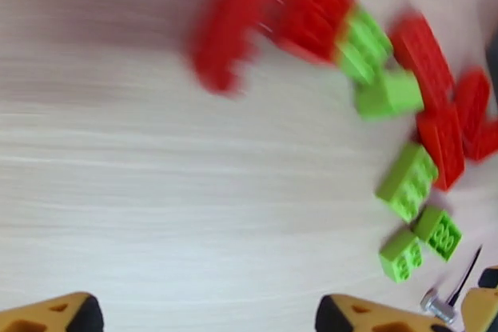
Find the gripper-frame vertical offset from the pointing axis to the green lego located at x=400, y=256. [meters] 0.090 meters down.
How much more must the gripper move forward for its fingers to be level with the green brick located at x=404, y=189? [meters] Around 0.105 meters.
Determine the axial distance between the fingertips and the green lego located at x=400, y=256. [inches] Around 3.7 inches.
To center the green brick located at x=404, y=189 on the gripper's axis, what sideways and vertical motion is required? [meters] 0.135 meters to the right, 0.033 meters down.
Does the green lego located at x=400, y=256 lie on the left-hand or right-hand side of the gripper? Right.
